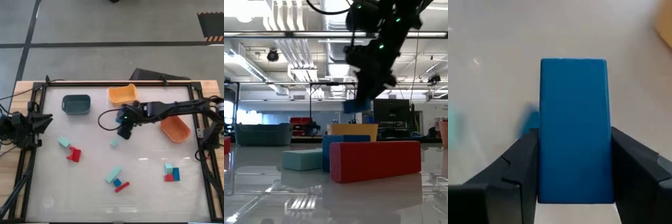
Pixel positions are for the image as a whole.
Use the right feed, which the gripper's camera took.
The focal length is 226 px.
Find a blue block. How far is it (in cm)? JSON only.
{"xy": [574, 128], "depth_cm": 9.0}
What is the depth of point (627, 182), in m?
0.079
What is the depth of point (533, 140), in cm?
8.9
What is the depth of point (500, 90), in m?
0.204
